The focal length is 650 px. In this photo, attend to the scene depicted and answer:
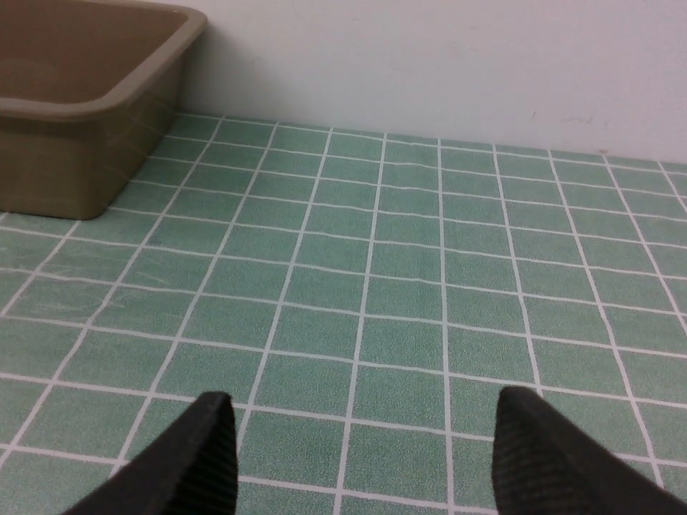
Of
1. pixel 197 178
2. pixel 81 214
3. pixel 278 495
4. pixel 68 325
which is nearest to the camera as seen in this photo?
pixel 278 495

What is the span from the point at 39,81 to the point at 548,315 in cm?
46.5

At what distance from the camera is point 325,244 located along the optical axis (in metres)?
0.42

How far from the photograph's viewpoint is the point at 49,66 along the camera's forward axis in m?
0.56

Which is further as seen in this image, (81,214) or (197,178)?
(197,178)

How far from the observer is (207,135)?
54.5 cm

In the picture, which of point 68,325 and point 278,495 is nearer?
point 278,495

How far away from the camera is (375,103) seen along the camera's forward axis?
566mm

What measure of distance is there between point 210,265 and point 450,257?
0.506ft

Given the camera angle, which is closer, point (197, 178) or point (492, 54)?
point (197, 178)

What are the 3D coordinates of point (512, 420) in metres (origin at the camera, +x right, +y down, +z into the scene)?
(0.028, 0.027, 0.106)

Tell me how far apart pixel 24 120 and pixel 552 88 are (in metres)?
0.40

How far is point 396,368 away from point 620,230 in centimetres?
23.1

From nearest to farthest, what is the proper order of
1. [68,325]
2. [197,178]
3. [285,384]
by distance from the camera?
1. [285,384]
2. [68,325]
3. [197,178]

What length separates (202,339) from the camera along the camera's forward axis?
34.3 centimetres

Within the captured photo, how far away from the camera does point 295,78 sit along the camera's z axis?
55.9cm

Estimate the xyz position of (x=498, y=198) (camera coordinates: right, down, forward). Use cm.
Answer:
(11.8, -4.5, 49.7)

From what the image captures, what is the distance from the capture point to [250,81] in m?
0.56

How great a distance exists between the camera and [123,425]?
0.29m

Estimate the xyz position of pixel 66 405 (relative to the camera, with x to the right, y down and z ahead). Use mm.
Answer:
(-127, 68, 299)

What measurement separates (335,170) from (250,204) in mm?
86

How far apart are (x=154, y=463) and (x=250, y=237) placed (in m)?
0.34

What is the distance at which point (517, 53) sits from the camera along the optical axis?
531 mm
